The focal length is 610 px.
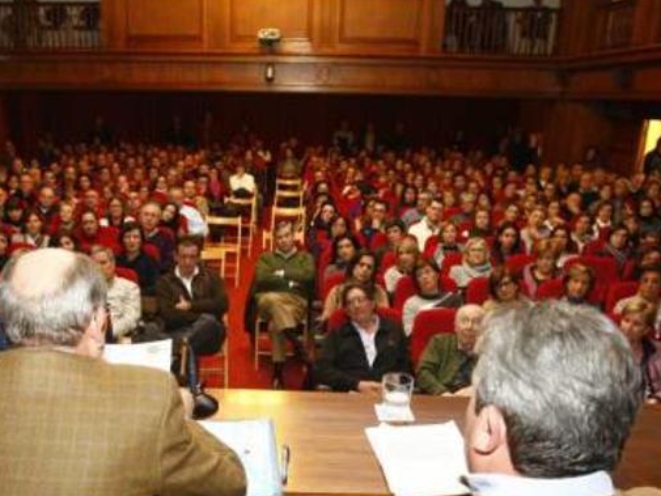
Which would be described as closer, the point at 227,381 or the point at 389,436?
the point at 389,436

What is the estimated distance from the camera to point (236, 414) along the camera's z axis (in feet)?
6.64

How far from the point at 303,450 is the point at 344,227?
4.47 m

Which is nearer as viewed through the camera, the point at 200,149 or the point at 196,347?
the point at 196,347

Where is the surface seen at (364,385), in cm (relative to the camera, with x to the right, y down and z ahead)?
(15, 63, 281)

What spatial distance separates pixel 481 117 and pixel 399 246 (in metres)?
12.4

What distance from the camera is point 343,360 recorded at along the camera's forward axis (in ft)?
11.9

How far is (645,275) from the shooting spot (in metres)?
4.55

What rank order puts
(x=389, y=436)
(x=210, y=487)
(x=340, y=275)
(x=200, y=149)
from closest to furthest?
(x=210, y=487)
(x=389, y=436)
(x=340, y=275)
(x=200, y=149)

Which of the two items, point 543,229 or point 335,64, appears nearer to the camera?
point 543,229

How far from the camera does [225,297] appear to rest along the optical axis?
479 cm

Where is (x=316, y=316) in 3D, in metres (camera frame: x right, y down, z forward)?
(-0.13, 0.58, 5.20)

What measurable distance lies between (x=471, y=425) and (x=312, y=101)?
1622 cm

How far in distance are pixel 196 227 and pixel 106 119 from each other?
10.0 metres

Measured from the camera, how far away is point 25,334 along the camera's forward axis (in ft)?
4.26

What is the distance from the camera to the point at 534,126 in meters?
14.5

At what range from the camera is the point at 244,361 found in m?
5.33

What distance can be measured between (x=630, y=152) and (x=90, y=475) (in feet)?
42.3

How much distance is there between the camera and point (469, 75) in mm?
11986

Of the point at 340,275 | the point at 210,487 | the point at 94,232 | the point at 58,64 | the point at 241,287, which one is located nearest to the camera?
the point at 210,487

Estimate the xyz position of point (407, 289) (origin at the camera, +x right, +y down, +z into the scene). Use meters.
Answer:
(0.59, 0.33, 4.86)

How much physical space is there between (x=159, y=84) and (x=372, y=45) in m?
4.10

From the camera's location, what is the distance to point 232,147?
15.0 m
